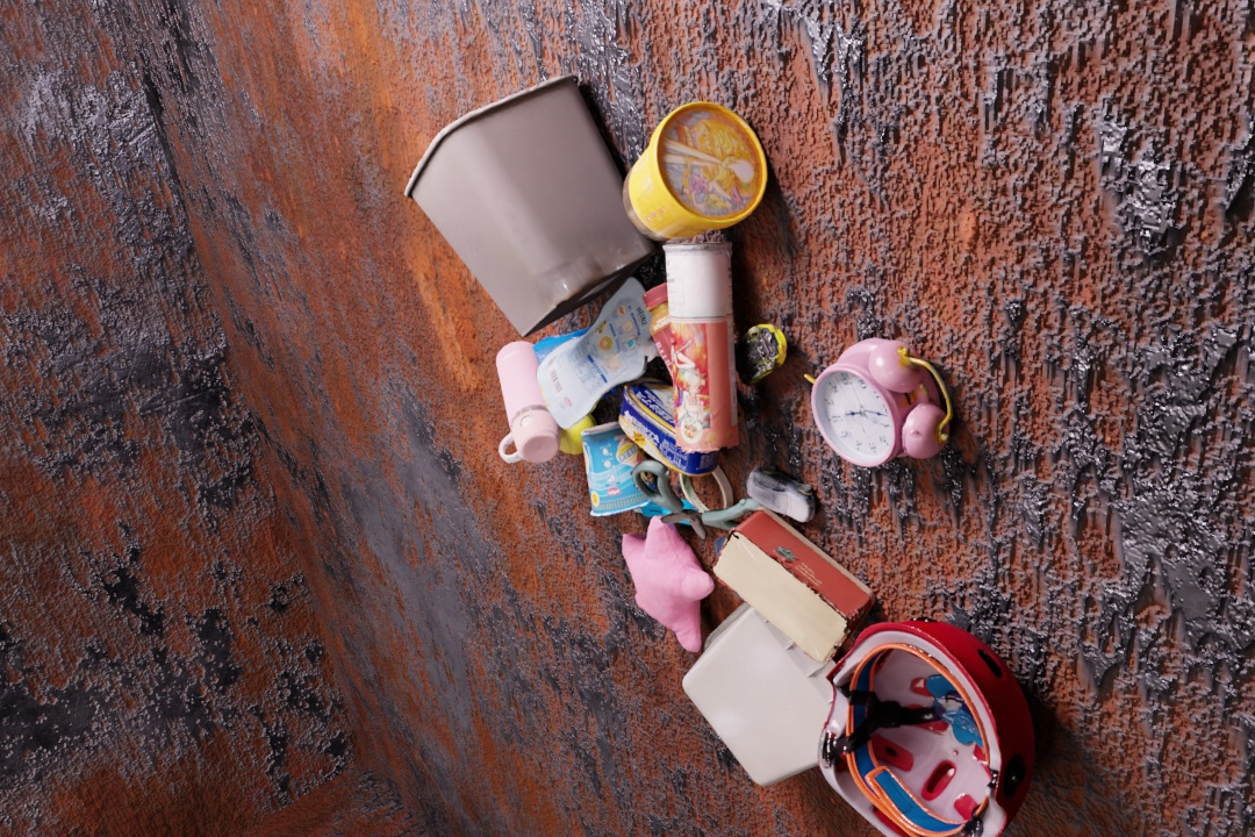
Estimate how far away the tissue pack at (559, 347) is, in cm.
139.8
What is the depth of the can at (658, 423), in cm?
126.4
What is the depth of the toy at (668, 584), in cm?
141.1
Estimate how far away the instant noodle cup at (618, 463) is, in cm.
139.0
